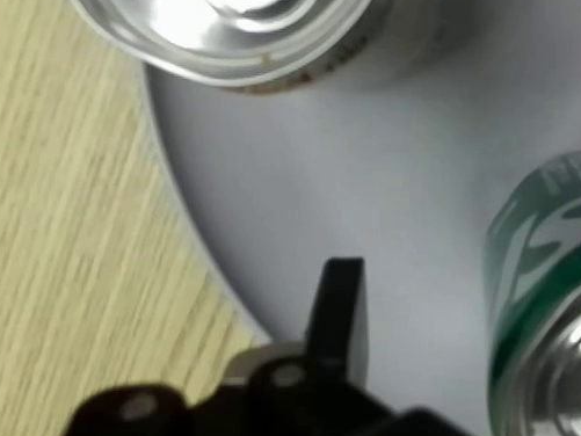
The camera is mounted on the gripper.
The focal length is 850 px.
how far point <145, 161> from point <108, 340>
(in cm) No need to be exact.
~5 centimeters
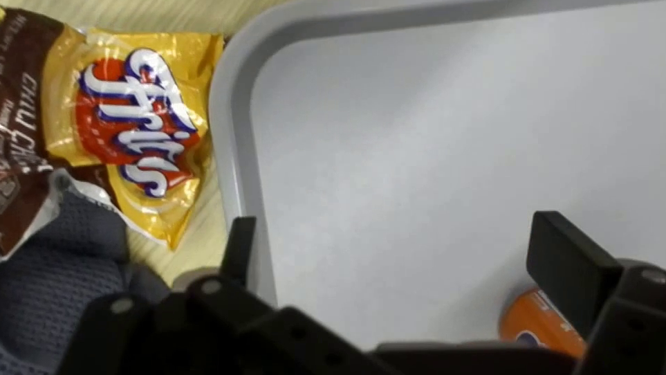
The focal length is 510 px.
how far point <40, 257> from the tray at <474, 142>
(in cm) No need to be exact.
~25 centimeters
